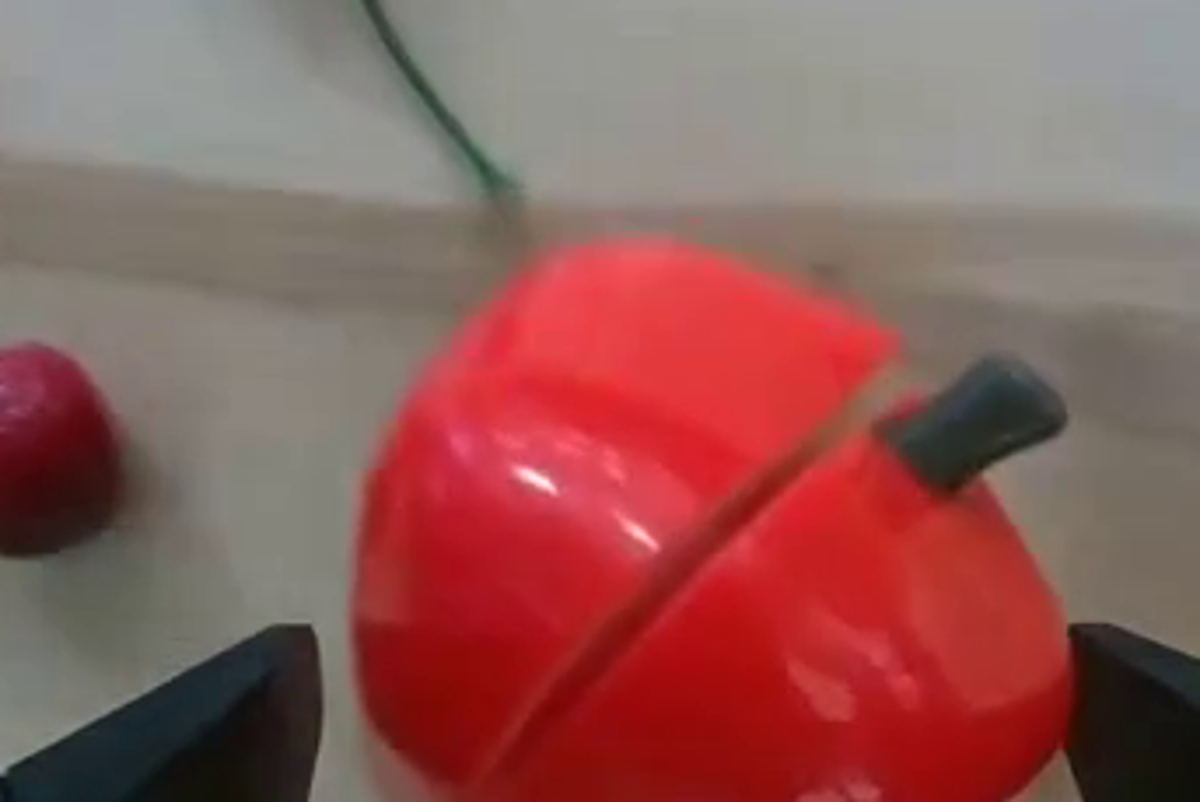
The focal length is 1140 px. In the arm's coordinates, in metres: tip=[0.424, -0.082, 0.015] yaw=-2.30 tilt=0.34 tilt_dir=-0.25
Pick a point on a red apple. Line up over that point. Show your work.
Red apple: at (708, 611)
Spot straight below the gripper: (725, 669)
Gap right in the picture: about 0.001 m
Gap up in the picture: about 0.011 m
Picture right, in the arm's axes = (cos(yaw), sin(yaw)) = (cos(-2.30), sin(-2.30)) = (-0.666, -0.746)
Picture up, in the arm's axes = (-sin(yaw), cos(yaw)) = (0.746, -0.666)
Move = gap right * picture right + gap up * picture up = 0.001 * (-0.666, -0.746) + 0.011 * (0.746, -0.666) = (0.008, -0.008) m
Goal = tip + move = (0.424, -0.082) + (0.008, -0.008) = (0.432, -0.090) m
Length of the move = sqrt(0.008^2 + (-0.008)^2) = 0.011 m
Lined up already (within 0.02 m)? 0.011 < 0.02, so yes
